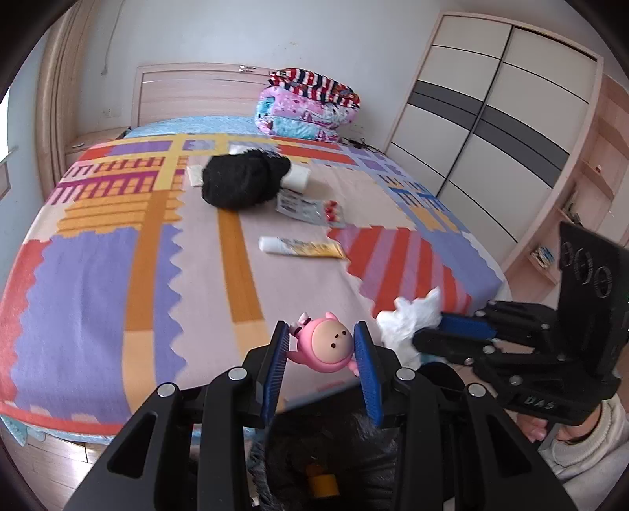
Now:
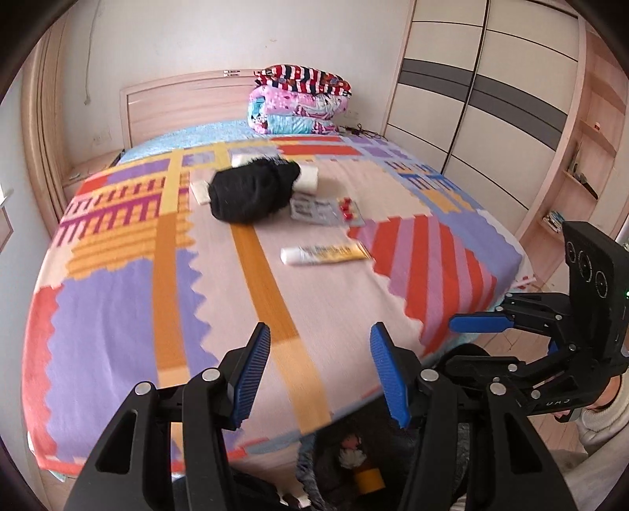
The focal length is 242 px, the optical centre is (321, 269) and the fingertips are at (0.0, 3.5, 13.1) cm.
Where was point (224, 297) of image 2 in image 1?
[199, 273]
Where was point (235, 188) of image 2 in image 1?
[227, 173]
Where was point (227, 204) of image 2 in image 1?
[217, 188]
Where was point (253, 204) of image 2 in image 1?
[242, 191]
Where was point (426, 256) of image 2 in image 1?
[402, 266]
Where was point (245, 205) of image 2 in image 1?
[234, 192]
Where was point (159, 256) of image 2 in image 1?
[146, 227]
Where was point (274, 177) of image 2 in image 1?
[265, 169]
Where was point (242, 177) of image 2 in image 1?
[235, 165]
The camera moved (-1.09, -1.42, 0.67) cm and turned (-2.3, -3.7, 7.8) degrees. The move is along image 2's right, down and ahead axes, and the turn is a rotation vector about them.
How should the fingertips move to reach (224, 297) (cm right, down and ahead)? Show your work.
In image 1: (199, 273)
Lens distortion: small
With the camera's turn undone = (199, 273) rotated by (2.3, 3.7, -7.8) degrees = (219, 278)
Parallax in y = 278 - 297 = -19 px
Pixels from centre = 278 - 269 = 9 px
Depth = (focal length * move down - pixels from centre * move ahead) / parallax = (242 * (-1.42) - 9 * 0.67) / (-19) = (-343.64 - 6.03) / (-19) = -349.67 / (-19) = 18.4 cm
Right of the camera ~ -7.8 cm
Down from the camera ~ 2.3 cm
Offset = (right, down, depth) - fingertips = (-7.8, 2.3, 18.4) - (0.0, 3.5, 13.1) = (-7.8, -1.2, 5.3) cm
Is that point where the fingertips would close? no
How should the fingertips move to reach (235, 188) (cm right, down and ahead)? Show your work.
In image 1: (227, 173)
Lens distortion: too large to triangulate
Estimated depth ~ 21.6 cm
Right of the camera ~ -8.4 cm
Down from the camera ~ -7.9 cm
Offset = (right, down, depth) - fingertips = (-8.4, -7.9, 21.6) - (0.0, 3.5, 13.1) = (-8.4, -11.4, 8.5) cm
Is that point where the fingertips would close? no
